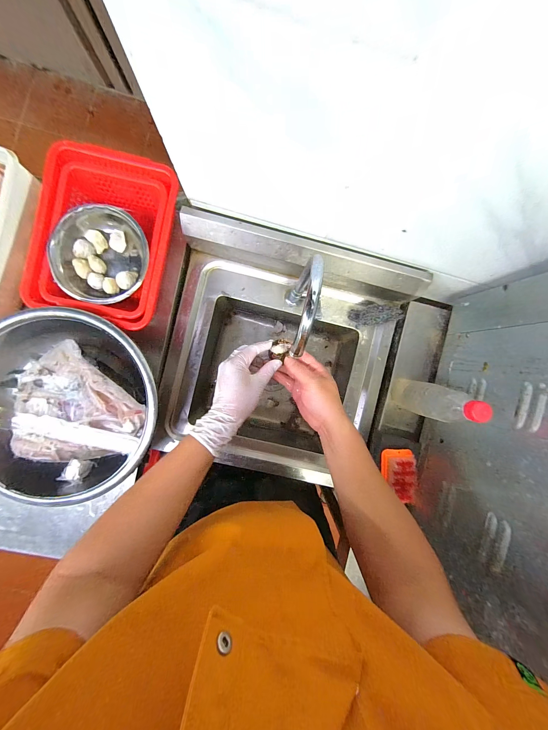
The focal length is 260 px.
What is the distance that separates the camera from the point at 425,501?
0.52 metres

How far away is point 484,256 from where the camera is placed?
0.45 meters

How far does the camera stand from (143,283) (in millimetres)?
504

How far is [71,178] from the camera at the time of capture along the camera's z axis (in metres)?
0.50

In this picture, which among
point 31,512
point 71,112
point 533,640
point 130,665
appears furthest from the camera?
point 71,112

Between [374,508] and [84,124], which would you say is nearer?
[374,508]

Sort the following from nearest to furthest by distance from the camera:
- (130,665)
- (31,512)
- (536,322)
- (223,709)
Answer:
(223,709) < (130,665) < (536,322) < (31,512)

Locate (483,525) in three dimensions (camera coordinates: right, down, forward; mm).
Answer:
(320, 244, 398)

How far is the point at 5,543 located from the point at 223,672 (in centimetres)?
70.9

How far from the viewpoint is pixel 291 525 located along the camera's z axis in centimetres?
33.6

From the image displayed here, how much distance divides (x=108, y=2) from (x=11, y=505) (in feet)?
2.73

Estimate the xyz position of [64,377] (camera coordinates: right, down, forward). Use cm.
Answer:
(-40.6, 2.3, 52.0)

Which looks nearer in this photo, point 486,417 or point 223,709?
point 223,709

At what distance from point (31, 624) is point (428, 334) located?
2.492 feet

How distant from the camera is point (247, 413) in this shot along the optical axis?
414 millimetres

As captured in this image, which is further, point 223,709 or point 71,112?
point 71,112

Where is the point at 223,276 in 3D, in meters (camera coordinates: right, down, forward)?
(-0.115, -0.206, 0.615)

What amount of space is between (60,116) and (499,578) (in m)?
2.46

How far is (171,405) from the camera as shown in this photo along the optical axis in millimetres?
609

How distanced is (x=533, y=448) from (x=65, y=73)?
7.613 feet

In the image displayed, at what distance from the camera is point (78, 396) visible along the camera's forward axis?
1.720 feet

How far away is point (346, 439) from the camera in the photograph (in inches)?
15.63

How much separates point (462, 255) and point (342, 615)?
55.0 centimetres
